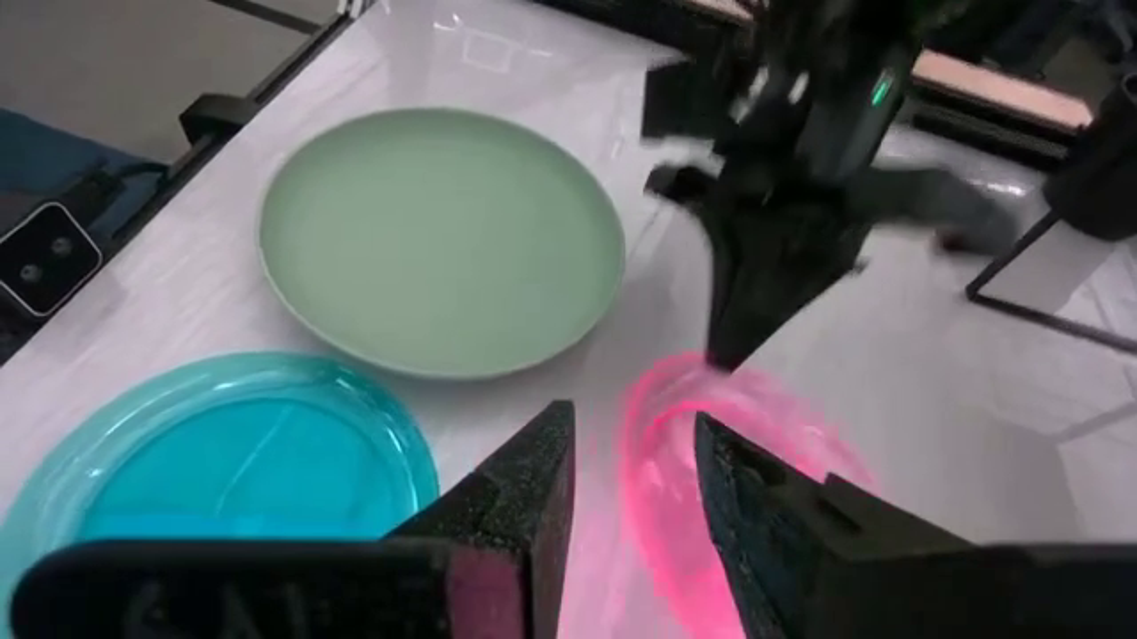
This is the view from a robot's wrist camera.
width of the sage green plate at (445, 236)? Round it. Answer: about 0.19 meters
